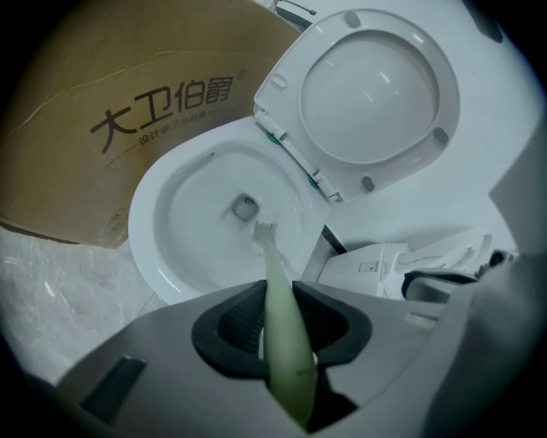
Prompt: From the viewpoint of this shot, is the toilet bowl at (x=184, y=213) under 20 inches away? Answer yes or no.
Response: yes

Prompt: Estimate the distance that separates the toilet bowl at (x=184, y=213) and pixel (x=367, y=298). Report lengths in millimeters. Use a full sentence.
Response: The distance separating the toilet bowl at (x=184, y=213) and pixel (x=367, y=298) is roughly 327 millimeters.

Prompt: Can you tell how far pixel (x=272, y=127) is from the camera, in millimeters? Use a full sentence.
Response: In this image, the depth of pixel (x=272, y=127) is roughly 281 millimeters.

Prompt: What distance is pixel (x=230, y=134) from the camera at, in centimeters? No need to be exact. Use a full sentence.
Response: In this image, the depth of pixel (x=230, y=134) is roughly 25 centimeters.

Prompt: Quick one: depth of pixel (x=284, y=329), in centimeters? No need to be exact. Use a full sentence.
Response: Seen from the camera, pixel (x=284, y=329) lies at a depth of 7 centimeters.

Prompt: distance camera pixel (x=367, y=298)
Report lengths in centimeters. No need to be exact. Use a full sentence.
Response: The range from the camera to pixel (x=367, y=298) is 6 centimeters.

